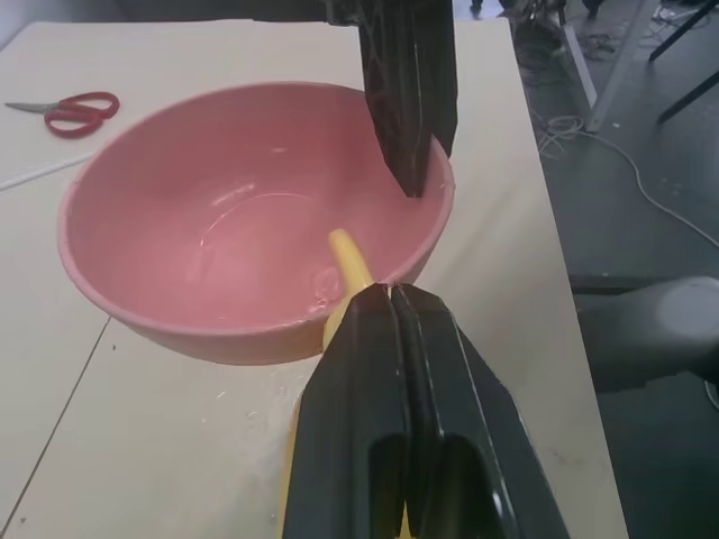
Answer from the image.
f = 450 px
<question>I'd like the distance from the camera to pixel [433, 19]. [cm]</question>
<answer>14.0</answer>
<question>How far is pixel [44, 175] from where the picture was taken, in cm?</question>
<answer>47.2</answer>
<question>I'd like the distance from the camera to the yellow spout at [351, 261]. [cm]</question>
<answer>13.3</answer>
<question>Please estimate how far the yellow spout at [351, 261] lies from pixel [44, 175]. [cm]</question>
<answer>48.8</answer>
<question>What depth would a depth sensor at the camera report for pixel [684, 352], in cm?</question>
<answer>40.4</answer>
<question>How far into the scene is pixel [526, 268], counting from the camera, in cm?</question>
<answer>37.7</answer>
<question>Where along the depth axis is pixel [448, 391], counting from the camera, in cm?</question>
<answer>6.1</answer>
